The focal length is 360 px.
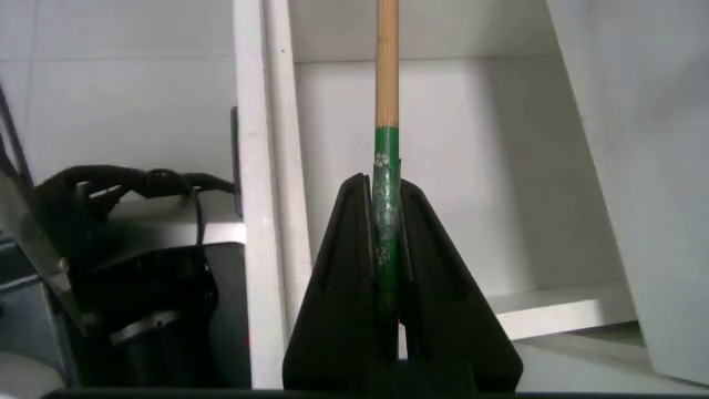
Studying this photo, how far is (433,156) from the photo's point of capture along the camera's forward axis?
42.1 cm

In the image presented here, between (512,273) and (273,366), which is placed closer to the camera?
(273,366)

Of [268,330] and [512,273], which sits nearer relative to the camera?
[268,330]

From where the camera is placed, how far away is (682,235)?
16.7 centimetres

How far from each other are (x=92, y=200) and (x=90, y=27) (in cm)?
61.9

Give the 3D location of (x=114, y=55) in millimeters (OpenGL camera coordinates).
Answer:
(-556, 332, -831)

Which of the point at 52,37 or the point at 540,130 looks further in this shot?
the point at 52,37

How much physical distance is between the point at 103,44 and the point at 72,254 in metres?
0.627

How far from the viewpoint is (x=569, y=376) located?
248 millimetres

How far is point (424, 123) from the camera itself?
0.430 metres

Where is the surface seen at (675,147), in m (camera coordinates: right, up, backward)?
(0.150, 0.024, -0.166)

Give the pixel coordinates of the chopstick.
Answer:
[386, 99]

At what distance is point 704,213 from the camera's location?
6.18 inches

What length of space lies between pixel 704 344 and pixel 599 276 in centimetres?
26.8

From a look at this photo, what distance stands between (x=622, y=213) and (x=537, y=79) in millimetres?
323

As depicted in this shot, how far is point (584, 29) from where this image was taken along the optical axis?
0.212 meters

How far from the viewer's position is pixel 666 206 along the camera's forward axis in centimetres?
17.3

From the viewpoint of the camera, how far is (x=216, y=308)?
1.676 ft
